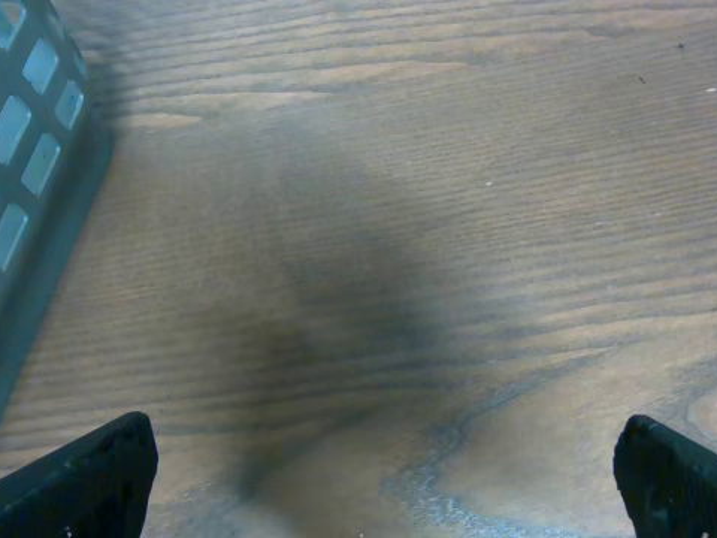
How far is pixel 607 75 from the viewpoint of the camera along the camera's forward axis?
0.276m

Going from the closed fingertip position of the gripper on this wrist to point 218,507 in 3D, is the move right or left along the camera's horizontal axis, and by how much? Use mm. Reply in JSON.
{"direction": "left", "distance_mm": 61}

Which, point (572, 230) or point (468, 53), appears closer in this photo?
point (572, 230)

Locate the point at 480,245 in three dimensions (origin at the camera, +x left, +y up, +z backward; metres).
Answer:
(-0.061, 0.011, -0.238)

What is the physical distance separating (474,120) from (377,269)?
0.347 ft

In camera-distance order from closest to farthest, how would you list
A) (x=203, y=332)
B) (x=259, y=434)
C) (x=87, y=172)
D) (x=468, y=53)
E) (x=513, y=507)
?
1. (x=513, y=507)
2. (x=259, y=434)
3. (x=203, y=332)
4. (x=87, y=172)
5. (x=468, y=53)

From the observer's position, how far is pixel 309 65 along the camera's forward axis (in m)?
0.297

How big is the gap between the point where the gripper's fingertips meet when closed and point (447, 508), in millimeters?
121

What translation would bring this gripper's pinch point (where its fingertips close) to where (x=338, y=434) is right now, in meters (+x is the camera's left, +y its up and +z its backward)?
(0.012, -0.037, -0.114)

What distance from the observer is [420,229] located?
0.245m

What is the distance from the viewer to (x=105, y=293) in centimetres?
24.5

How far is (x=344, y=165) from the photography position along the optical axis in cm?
26.5

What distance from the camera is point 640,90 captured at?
0.269m

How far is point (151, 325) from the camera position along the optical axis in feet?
0.776

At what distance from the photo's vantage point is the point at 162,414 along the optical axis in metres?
0.219

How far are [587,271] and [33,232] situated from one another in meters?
0.254

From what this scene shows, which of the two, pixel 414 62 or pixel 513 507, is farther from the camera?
pixel 414 62

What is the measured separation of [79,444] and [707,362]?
237mm

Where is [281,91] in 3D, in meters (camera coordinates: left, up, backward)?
(0.045, 0.105, -0.290)

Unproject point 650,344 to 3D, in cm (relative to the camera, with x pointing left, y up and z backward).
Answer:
(-13.2, -3.4, -21.2)

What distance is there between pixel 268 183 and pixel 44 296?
0.122 m

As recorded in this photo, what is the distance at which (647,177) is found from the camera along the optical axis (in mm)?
246

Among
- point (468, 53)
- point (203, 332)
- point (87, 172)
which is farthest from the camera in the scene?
point (468, 53)

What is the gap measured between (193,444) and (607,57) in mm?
306

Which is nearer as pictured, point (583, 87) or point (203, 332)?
point (203, 332)

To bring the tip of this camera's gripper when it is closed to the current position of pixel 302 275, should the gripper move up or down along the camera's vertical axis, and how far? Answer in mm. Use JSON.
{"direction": "up", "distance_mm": 31}

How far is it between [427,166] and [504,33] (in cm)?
11.1
